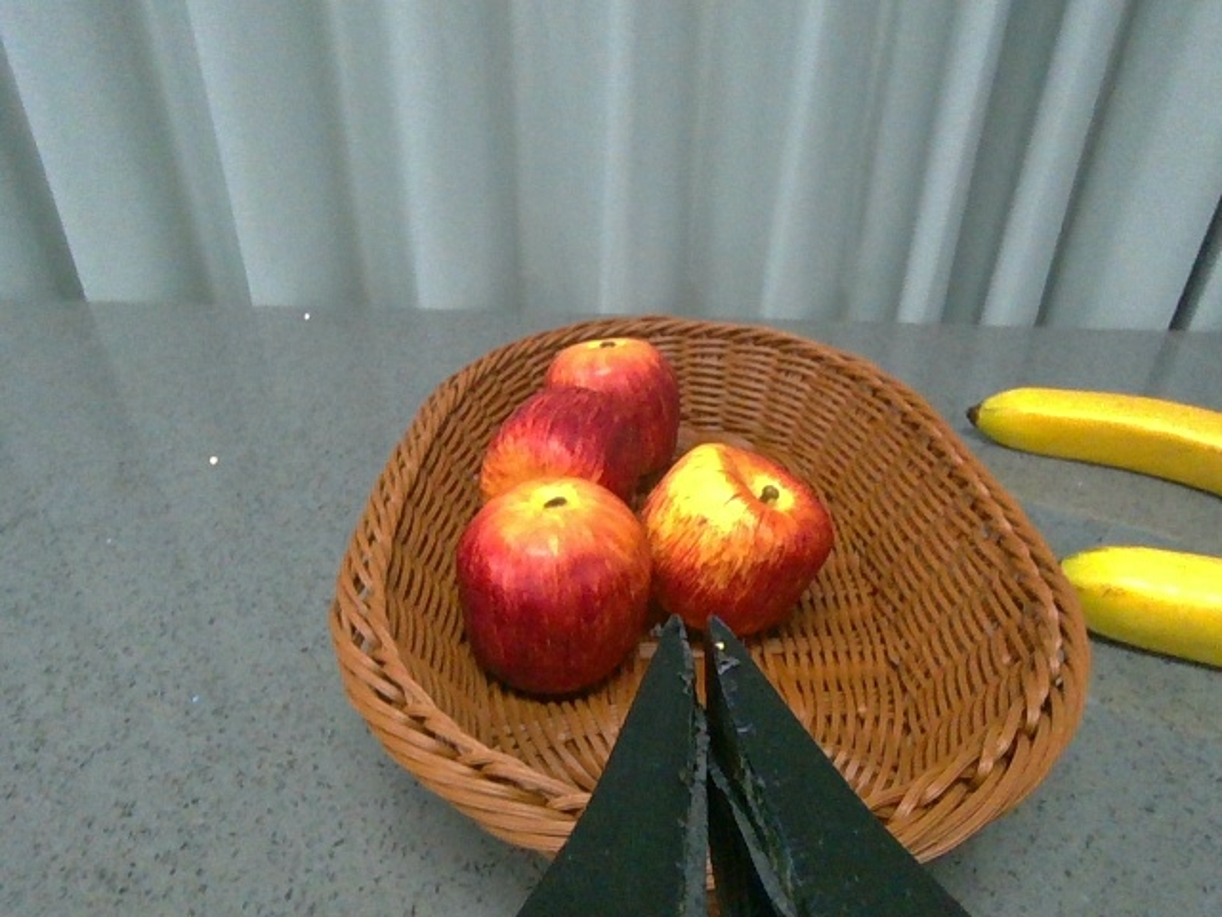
How wide is the red-and-yellow apple located at (554, 554) from the gripper's point of view in centimetres? A rough figure will do. 6 cm
Report the depth value at the apple basket. (Unit: centimetres) A rough figure will do. 27 cm
